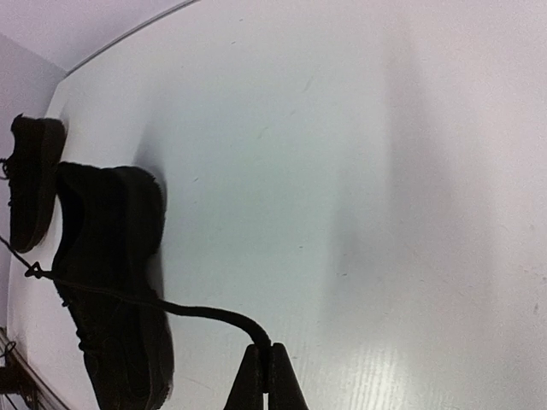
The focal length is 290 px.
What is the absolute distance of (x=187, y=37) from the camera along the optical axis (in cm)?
38.6

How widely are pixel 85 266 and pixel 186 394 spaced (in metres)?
0.159

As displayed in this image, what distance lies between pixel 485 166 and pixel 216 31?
1.196 ft

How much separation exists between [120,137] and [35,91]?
542 mm

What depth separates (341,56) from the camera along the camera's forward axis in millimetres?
261

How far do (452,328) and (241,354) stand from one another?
0.568ft

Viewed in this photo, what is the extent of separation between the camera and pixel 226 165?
11.37 inches

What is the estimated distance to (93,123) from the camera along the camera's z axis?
450 mm

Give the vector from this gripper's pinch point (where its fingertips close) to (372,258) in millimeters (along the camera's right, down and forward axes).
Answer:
(76, -12, 115)

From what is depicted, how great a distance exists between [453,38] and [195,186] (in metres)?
0.303

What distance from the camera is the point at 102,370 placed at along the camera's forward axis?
21.5cm

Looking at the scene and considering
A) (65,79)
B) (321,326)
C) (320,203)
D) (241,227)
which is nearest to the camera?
(321,326)

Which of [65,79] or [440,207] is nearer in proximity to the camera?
[440,207]

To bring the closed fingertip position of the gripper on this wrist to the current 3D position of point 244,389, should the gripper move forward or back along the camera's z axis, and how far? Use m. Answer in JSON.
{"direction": "back", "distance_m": 0.028}

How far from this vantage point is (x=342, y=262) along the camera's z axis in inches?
8.58

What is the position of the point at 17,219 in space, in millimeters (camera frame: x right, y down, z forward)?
(-464, 27, 411)

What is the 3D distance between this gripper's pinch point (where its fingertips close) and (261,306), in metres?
0.148

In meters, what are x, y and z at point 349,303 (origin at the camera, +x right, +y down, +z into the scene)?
(0.062, 0.074, 0.208)

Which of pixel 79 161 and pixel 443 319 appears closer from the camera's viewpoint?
pixel 443 319

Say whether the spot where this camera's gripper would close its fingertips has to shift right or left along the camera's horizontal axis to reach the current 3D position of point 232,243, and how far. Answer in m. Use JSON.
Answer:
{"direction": "left", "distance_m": 0.034}

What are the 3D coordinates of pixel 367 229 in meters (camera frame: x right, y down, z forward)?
(0.077, 0.018, 0.215)

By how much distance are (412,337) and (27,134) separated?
0.662 metres

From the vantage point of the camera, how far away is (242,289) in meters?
0.249

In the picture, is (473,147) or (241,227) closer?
(473,147)

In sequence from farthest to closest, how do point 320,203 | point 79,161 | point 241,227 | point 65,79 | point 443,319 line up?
1. point 65,79
2. point 79,161
3. point 241,227
4. point 320,203
5. point 443,319

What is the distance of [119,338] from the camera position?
0.232 m

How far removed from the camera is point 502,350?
0.146m
